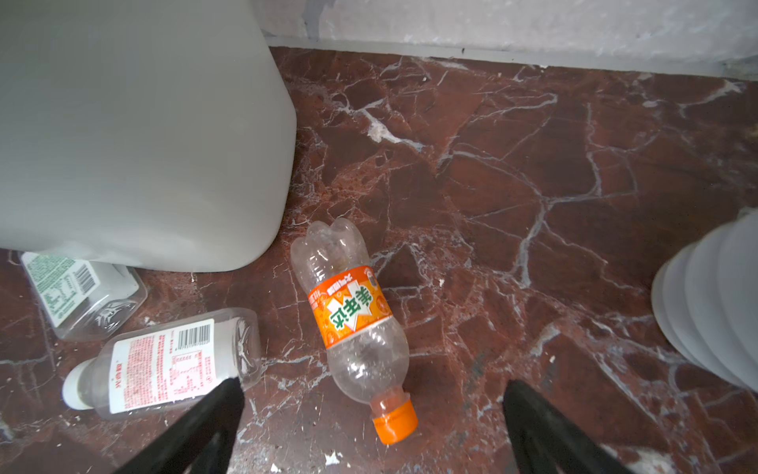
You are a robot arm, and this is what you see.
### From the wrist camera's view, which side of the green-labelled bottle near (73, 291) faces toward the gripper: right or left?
right

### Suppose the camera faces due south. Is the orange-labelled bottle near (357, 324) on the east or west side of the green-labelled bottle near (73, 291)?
west

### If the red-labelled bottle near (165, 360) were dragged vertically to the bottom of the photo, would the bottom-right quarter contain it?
no

